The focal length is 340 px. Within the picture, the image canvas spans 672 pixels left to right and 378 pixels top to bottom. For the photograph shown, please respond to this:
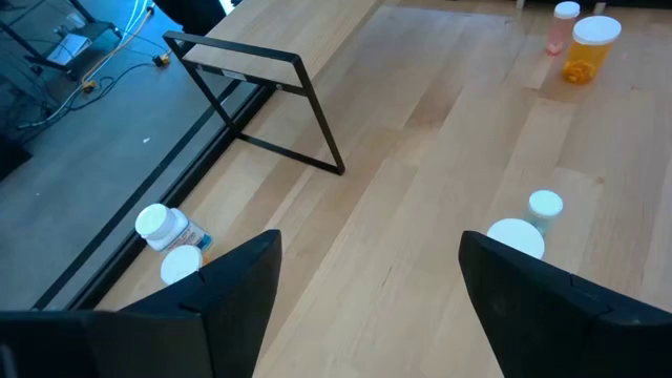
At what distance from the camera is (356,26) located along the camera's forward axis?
369mm

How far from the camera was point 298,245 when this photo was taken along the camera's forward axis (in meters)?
0.411

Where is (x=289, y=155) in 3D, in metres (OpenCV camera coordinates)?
(-0.072, -0.052, 0.491)

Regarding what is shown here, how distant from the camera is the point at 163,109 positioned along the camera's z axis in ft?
7.017

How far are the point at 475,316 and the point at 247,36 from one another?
40.1 centimetres

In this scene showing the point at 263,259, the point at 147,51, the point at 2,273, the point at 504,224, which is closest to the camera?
the point at 263,259

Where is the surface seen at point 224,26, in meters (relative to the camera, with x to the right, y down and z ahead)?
(-0.148, -0.213, 0.436)

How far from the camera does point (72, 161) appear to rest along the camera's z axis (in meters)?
2.093

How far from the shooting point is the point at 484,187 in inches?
15.39

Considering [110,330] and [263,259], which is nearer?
[110,330]

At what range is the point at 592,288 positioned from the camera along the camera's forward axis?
67 mm

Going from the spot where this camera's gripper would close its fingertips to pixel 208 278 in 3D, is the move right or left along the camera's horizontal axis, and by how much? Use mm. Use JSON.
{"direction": "left", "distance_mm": 38}

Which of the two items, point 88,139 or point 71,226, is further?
point 88,139

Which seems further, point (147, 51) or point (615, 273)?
point (147, 51)

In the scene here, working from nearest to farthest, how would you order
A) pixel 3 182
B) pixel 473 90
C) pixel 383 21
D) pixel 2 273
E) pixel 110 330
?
pixel 110 330 → pixel 473 90 → pixel 383 21 → pixel 2 273 → pixel 3 182

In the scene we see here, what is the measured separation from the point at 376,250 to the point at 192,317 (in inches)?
13.17

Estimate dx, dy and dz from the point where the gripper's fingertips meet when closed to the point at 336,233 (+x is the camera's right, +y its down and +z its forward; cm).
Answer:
(-1.3, 3.1, 29.7)

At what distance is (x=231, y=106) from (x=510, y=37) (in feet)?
1.467

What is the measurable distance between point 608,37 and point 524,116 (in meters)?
0.115

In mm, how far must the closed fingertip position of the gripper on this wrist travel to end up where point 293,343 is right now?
284

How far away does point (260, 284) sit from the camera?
0.287 feet

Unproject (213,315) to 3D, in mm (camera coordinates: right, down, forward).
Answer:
(-24, 24, 64)

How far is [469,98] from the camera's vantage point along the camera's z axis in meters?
0.467

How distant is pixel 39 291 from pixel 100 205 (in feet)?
1.557

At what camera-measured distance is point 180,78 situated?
229.0cm

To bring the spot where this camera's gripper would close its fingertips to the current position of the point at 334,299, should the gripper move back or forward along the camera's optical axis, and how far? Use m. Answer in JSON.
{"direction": "forward", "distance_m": 0.255}

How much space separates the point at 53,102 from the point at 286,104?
2.935 metres
